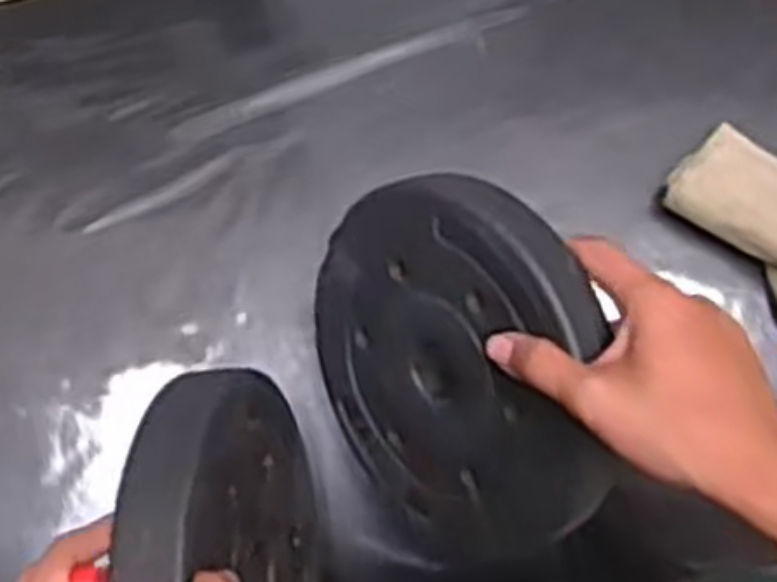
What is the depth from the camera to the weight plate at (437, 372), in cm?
57.9
